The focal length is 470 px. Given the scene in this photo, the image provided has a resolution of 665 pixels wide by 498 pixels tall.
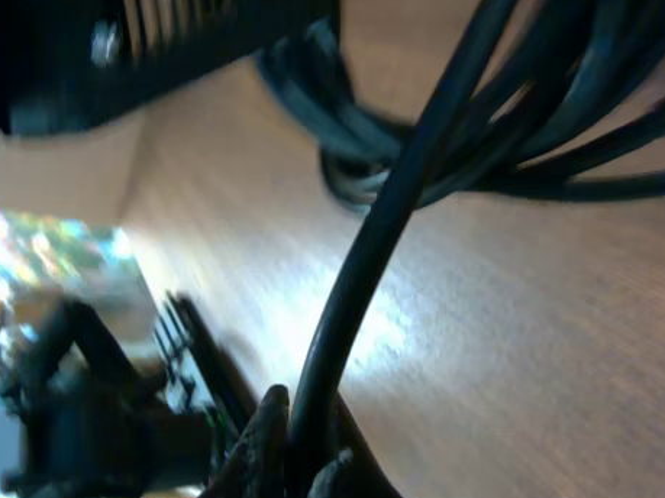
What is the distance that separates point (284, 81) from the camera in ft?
0.460

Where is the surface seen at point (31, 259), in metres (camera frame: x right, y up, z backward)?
(-1.509, -0.055, -2.255)

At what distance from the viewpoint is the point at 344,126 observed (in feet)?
0.472

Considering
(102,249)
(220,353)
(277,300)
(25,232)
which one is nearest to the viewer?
(277,300)

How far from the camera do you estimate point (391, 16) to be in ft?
1.076

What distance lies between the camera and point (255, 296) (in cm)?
42.0

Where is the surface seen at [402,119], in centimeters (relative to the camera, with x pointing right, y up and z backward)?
(4.5, 8.4, -30.8)

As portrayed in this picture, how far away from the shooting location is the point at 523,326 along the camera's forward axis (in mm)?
228

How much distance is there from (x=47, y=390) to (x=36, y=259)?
2349mm

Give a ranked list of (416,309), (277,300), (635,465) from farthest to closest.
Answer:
(277,300) > (416,309) > (635,465)

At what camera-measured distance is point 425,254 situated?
0.279 m

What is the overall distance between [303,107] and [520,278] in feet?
0.477

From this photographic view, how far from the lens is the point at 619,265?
0.201 meters

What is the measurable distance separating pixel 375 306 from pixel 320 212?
3.70 inches

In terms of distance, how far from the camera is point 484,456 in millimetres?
235

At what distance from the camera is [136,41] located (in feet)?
0.358

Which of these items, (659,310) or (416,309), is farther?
(416,309)

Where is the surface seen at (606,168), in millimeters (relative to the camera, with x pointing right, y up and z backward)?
(118, 35, -210)

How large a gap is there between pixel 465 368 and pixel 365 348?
2.92 inches

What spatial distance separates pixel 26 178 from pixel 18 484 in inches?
23.79

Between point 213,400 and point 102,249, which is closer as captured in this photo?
point 213,400

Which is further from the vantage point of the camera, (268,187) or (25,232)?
(25,232)

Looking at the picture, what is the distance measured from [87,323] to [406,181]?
183.5 centimetres
